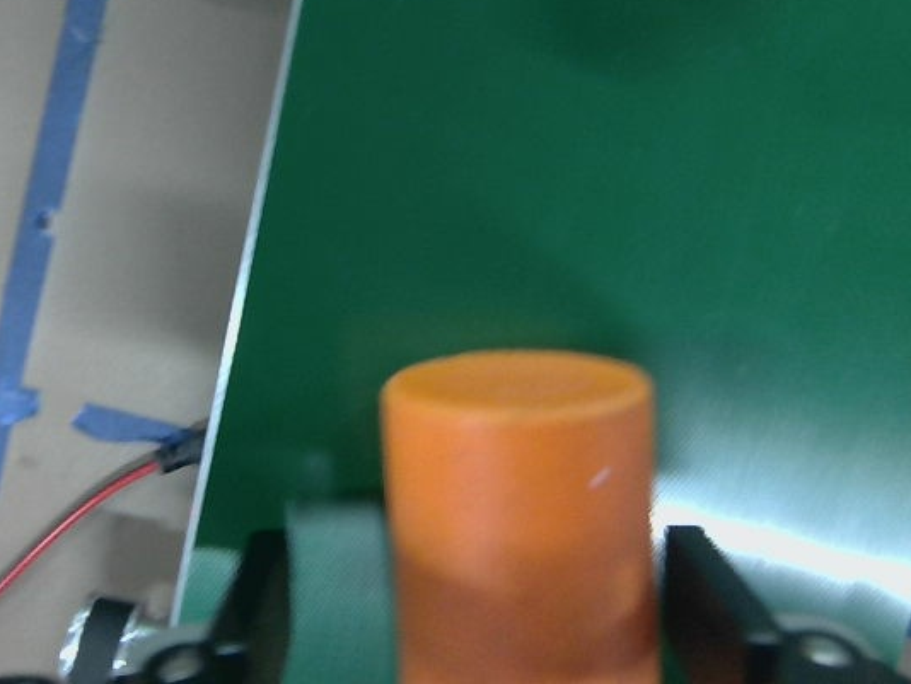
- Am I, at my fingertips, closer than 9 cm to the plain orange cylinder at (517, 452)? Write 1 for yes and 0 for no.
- 1
